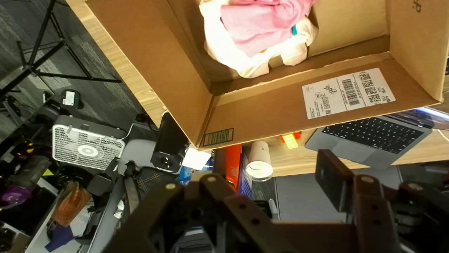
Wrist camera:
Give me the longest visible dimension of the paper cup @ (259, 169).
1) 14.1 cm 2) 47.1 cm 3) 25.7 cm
1
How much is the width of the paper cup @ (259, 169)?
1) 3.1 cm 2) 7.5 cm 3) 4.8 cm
2
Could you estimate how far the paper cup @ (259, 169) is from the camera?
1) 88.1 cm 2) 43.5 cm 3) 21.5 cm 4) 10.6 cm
1
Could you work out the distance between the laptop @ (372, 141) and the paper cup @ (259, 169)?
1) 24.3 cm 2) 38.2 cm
2
